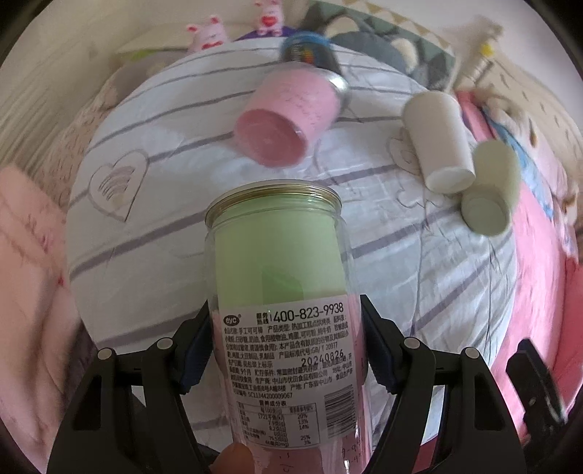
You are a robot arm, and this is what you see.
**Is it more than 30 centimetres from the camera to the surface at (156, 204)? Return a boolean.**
False

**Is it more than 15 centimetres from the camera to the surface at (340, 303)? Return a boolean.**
False

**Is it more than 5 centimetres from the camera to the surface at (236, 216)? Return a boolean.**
True

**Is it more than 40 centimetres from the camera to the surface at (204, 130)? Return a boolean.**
False

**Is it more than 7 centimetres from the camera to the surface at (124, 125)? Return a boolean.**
True

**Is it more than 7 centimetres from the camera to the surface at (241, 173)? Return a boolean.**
True

